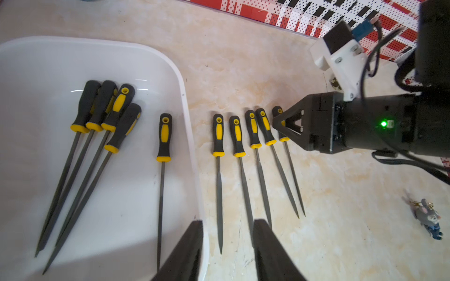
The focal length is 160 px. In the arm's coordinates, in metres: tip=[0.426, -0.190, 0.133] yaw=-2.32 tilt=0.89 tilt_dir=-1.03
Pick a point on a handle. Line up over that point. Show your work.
Handle: at (92, 85)
Where the gripper would land: (197, 215)
Offset right in the picture ≈ -0.140 m
Offset up in the picture ≈ 0.140 m
Picture right, in the arm's axes = (cos(yaw), sin(yaw)) = (cos(-2.32), sin(-2.32)) = (-0.681, -0.732)
Picture up, in the arm's axes = (-sin(yaw), cos(yaw)) = (0.732, -0.681)
Move = offset right · picture right + offset up · picture up = -0.140 · (-0.681, -0.732) + 0.140 · (0.732, -0.681) = (0.198, 0.007) m
Goal = tip + move = (0.426, -0.190) + (0.198, 0.007) = (0.624, -0.183) m
Distance to move = √(0.198² + 0.007²) = 0.198 m
Lined up already (within 0.02 m)? 0.198 ≥ 0.02, so no
